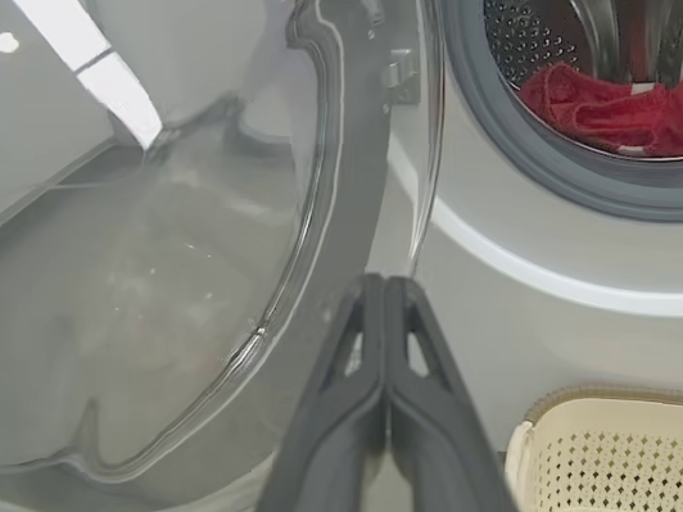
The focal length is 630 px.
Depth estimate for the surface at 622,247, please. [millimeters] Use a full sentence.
Relative to the camera, the surface at 622,247 sits at a depth of 463 mm.
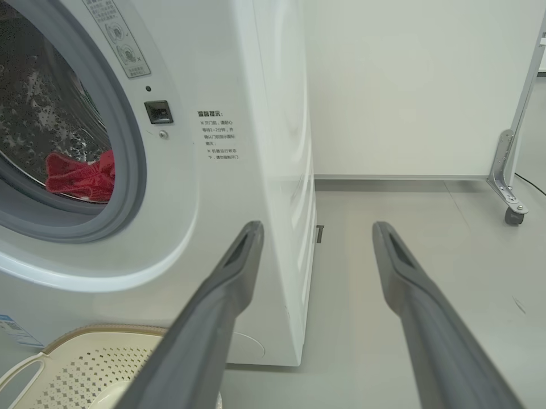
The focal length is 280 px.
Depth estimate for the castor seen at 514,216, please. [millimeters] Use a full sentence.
Relative to the camera, the castor seen at 514,216 sits at a depth of 678 mm.
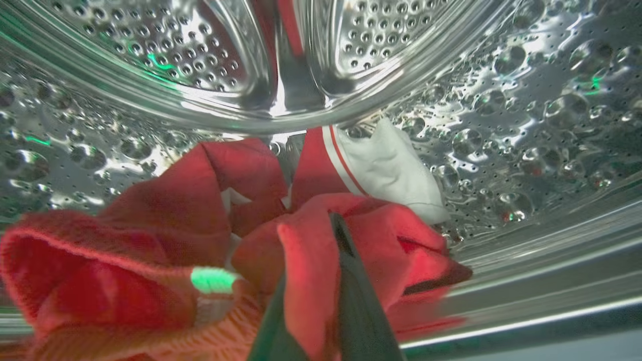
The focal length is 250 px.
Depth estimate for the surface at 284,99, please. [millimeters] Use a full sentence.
Relative to the camera, the surface at 284,99 sits at a depth of 278 mm.
